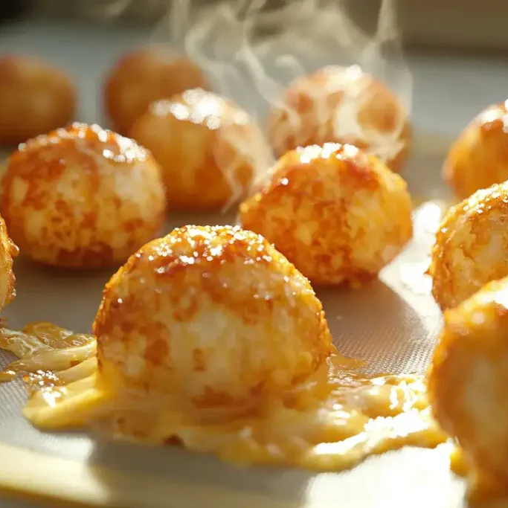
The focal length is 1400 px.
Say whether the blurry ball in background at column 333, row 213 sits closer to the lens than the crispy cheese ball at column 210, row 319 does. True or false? False
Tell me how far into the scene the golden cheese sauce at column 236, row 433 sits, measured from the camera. I'd estimate 24.3 centimeters.
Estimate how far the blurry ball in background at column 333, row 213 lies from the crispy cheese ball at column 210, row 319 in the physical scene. About 6.2 centimeters apart.
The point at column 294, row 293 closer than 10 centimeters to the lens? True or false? False
